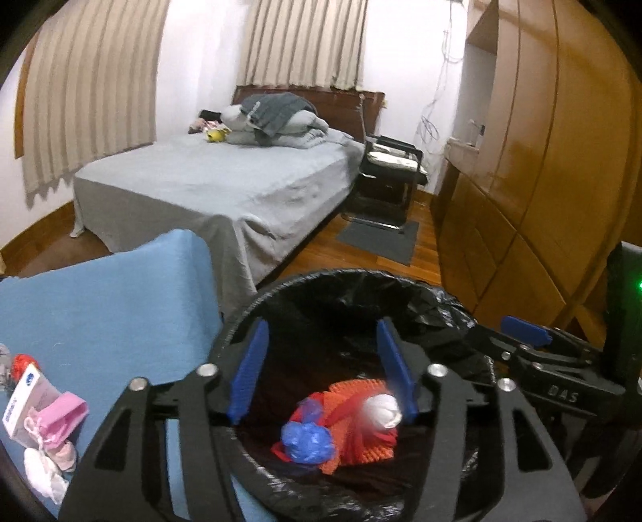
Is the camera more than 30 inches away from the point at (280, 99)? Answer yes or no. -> yes
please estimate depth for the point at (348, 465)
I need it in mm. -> 255 millimetres
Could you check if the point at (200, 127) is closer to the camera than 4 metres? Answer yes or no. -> yes
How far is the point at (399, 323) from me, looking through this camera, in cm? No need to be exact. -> 35 centimetres
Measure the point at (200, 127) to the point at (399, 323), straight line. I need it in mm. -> 3169 millimetres
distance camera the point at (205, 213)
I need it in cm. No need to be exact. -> 66 centimetres
